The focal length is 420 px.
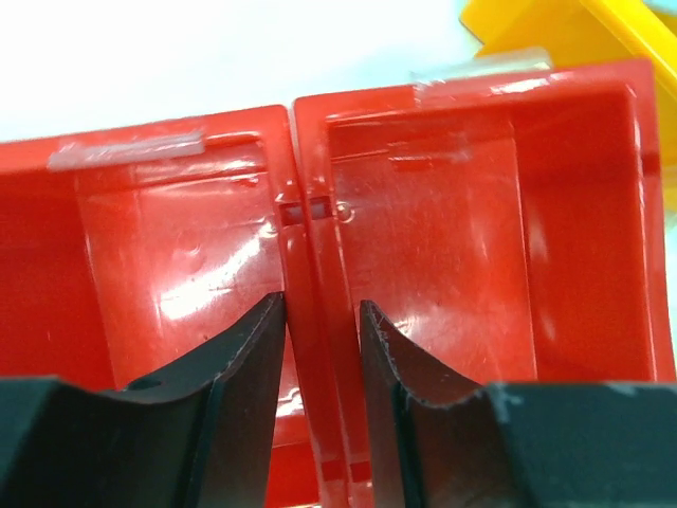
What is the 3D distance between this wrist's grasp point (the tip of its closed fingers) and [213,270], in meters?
0.069

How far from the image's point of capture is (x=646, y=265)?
14.3 centimetres

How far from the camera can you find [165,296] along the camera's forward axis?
0.639 feet

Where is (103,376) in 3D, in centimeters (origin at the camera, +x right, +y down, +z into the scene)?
(-10.9, 5.5, 19.3)

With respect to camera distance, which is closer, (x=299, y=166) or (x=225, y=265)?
(x=299, y=166)

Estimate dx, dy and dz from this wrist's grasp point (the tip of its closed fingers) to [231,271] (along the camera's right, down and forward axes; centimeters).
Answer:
(-4.4, -1.1, 4.4)

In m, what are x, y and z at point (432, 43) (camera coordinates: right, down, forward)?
(0.048, -0.107, 0.206)

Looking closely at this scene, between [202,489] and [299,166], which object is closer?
[202,489]

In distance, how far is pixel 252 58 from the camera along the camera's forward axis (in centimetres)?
20.2

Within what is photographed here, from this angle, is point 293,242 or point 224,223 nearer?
point 293,242

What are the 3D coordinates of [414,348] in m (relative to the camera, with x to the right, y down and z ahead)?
(0.017, 0.020, 0.093)

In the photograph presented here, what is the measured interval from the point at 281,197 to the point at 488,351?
140mm

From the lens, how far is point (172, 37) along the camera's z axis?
199 millimetres

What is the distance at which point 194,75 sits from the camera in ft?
0.659

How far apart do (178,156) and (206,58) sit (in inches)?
3.78

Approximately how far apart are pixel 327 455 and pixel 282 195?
86 mm

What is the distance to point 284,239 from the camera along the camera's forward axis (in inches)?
5.13

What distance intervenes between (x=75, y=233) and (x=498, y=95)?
0.596ft

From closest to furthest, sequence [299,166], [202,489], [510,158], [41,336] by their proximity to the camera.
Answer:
[202,489]
[299,166]
[41,336]
[510,158]

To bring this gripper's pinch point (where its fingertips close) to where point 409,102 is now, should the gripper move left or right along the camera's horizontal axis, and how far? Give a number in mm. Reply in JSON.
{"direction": "right", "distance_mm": 28}

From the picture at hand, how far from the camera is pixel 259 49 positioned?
0.201 metres

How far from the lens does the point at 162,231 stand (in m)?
0.191

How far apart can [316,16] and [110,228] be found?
14.1 centimetres

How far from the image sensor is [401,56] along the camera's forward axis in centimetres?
20.6

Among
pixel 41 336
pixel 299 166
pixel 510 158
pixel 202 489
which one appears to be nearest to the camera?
pixel 202 489

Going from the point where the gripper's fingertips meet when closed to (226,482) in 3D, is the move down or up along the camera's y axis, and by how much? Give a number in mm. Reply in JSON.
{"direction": "down", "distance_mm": 17}

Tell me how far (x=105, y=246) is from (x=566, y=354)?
0.719 ft
